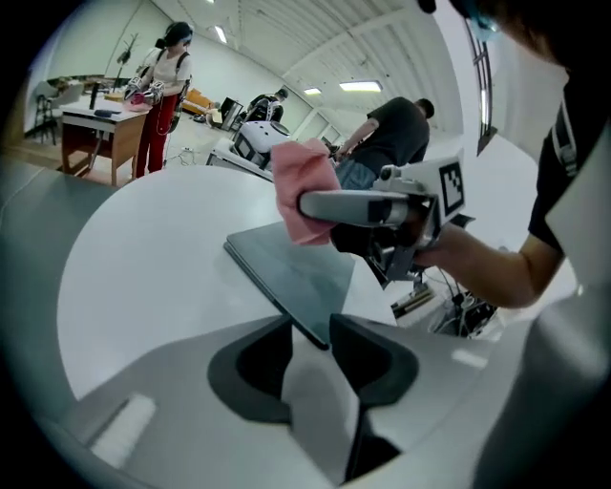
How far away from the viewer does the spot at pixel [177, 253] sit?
0.108 meters.
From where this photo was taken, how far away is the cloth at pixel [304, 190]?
0.137 meters.
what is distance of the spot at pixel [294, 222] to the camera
0.144 meters.
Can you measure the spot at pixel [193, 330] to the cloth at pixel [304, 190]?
0.154 meters.
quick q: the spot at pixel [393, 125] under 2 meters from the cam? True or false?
True.
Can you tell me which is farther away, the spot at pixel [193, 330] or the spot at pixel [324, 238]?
The spot at pixel [324, 238].
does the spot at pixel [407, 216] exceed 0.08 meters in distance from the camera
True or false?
True.
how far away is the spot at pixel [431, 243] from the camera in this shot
0.136 meters.
